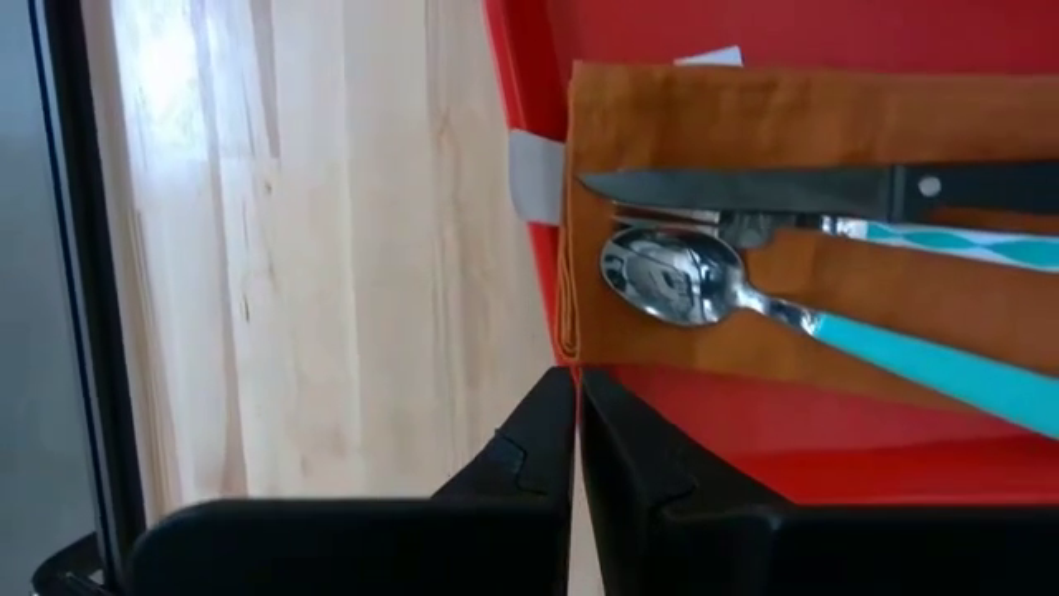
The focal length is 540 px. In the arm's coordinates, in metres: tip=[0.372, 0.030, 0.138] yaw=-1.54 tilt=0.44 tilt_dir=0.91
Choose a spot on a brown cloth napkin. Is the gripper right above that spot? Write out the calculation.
Brown cloth napkin: pixel (659, 116)
Going straight down, the gripper lands at: (652, 336)
Error right in the picture ≈ 0.002 m
Error up in the picture ≈ 0.079 m
Picture right, in the arm's axes = (cos(yaw), sin(yaw)) = (cos(-1.54), sin(-1.54)) = (0.031, -1.000)
Picture up, in the arm's axes = (-sin(yaw), cos(yaw)) = (1.000, 0.031)
Move = error right × picture right + error up × picture up = 0.002 × (0.031, -1.000) + 0.079 × (1.000, 0.031) = (0.079, 0.000) m
New position = tip + move = (0.372, 0.030) + (0.079, 0.000) = (0.451, 0.030) m
Distance to move = √(0.079² + 0.000²) = 0.079 m
Lined up (within 0.02 m)? 0.079 ≥ 0.02, so no
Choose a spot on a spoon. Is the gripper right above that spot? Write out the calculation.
Spoon: pixel (674, 272)
Going straight down, the gripper lands at: (652, 336)
Error right in the picture ≈ 0.009 m
Error up in the picture ≈ 0.024 m
Picture right, in the arm's axes = (cos(yaw), sin(yaw)) = (cos(-1.54), sin(-1.54)) = (0.031, -1.000)
Picture up, in the arm's axes = (-sin(yaw), cos(yaw)) = (1.000, 0.031)
Move = error right × picture right + error up × picture up = 0.009 × (0.031, -1.000) + 0.024 × (1.000, 0.031) = (0.024, -0.008) m
New position = tip + move = (0.372, 0.030) + (0.024, -0.008) = (0.396, 0.022) m
Distance to move = √(0.024² + (-0.008)²) = 0.025 m
Lined up (within 0.02 m)? 0.025 ≥ 0.02, so no
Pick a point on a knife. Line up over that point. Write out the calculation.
Knife: pixel (884, 192)
Going straight down, the gripper lands at: (652, 336)
Error right in the picture ≈ 0.073 m
Error up in the picture ≈ 0.049 m
Picture right, in the arm's axes = (cos(yaw), sin(yaw)) = (cos(-1.54), sin(-1.54)) = (0.031, -1.000)
Picture up, in the arm's axes = (-sin(yaw), cos(yaw)) = (1.000, 0.031)
Move = error right × picture right + error up × picture up = 0.073 × (0.031, -1.000) + 0.049 × (1.000, 0.031) = (0.051, -0.071) m
New position = tip + move = (0.372, 0.030) + (0.051, -0.071) = (0.423, -0.041) m
Distance to move = √(0.051² + (-0.071)²) = 0.087 m
Already lined up (within 0.02 m)? 0.087 ≥ 0.02, so no
